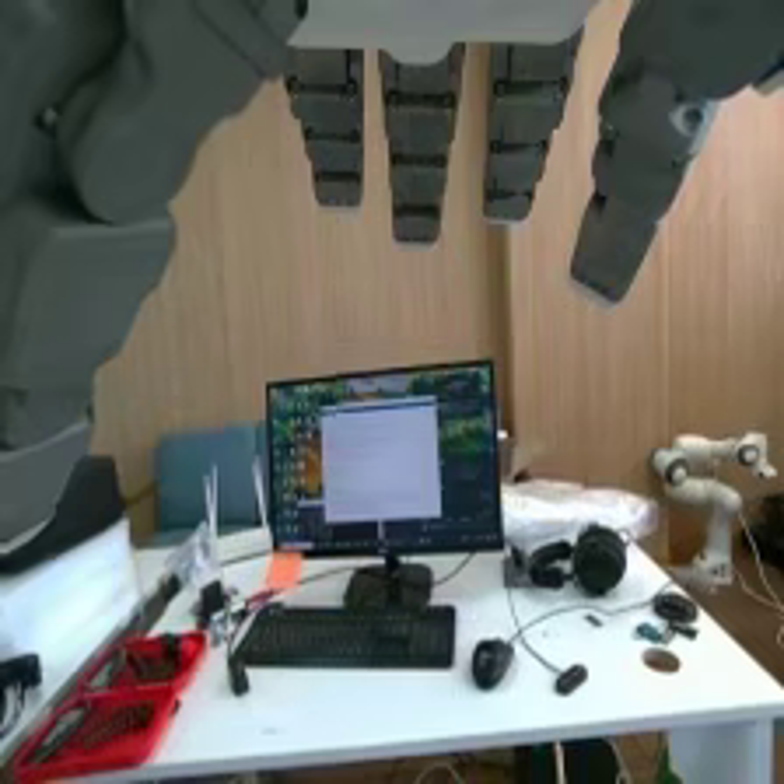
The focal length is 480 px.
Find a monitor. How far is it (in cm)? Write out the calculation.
Location: (390, 463)
Endpoints: (272, 484), (499, 473)
Apparent span = sqrt((499 - 272)^2 + (484 - 473)^2) = 227 px
True span: about 52.9 cm
Distance from the camera = focal length * true span / apparent span = 480 * 52.9 / 227 = 111.9 cm
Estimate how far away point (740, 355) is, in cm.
266.5
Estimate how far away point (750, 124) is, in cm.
257.7
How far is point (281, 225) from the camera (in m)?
2.71
